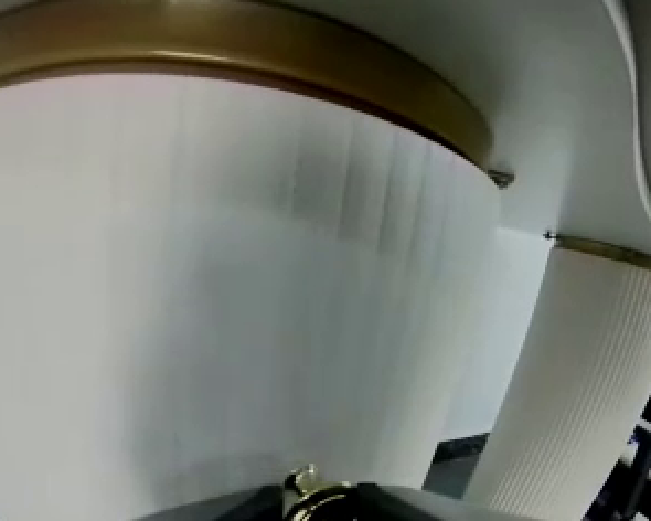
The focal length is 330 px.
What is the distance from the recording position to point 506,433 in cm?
58.8

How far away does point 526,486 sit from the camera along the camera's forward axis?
51.9 cm

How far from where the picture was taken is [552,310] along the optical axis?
0.569m

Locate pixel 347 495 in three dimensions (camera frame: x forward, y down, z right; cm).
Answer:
(9.0, 7.5, 0.8)

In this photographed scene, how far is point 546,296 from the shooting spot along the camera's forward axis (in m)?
0.593

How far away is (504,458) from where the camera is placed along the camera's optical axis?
0.572 m

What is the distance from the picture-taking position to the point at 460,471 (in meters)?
0.865

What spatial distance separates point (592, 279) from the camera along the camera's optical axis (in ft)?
1.652

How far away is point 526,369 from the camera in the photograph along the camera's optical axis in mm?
590

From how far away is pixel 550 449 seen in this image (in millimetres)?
514
